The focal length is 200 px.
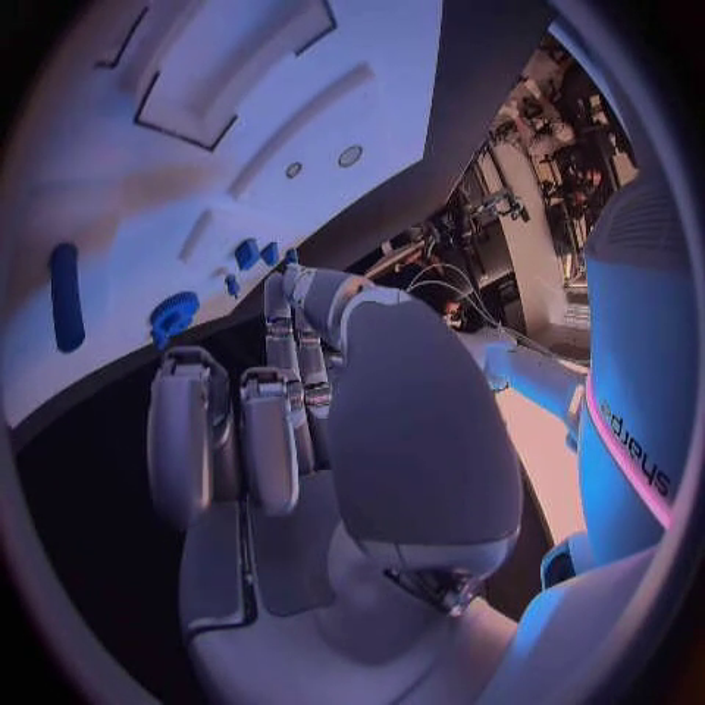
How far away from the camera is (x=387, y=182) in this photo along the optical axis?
0.739ft

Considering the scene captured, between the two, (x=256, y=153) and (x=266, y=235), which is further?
(x=266, y=235)

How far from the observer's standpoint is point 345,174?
0.158 meters

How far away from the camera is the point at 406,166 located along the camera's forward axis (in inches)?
7.87

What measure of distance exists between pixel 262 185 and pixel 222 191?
0.029 m

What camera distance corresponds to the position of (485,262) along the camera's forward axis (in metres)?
1.128

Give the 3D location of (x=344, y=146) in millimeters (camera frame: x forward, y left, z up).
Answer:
(120, 2, 126)

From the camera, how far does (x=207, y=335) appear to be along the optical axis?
411mm

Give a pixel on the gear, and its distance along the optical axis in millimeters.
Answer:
(175, 312), 171 millimeters

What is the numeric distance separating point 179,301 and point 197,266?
0.046 metres

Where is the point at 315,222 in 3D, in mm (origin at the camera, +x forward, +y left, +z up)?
(228, 41, 131)

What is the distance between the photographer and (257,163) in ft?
0.316

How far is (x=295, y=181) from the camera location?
0.132 m

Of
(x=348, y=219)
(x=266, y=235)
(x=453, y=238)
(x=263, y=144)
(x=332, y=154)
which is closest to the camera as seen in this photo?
(x=263, y=144)

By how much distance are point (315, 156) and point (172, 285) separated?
160 mm

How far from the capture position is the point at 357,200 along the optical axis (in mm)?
235

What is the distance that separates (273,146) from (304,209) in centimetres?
9.3

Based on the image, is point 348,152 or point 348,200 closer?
point 348,152
